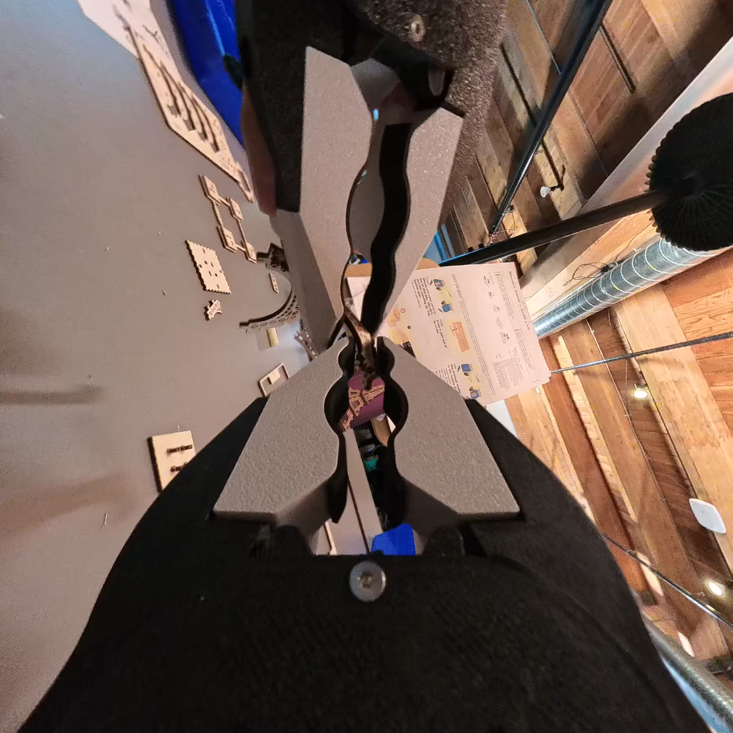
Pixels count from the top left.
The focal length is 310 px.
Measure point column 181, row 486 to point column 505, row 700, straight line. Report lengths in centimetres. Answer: 6.7 cm
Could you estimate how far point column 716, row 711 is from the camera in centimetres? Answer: 273.8 cm
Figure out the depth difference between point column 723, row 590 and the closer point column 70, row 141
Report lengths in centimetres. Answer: 285.6 cm
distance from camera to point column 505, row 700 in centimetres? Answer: 3.9 cm
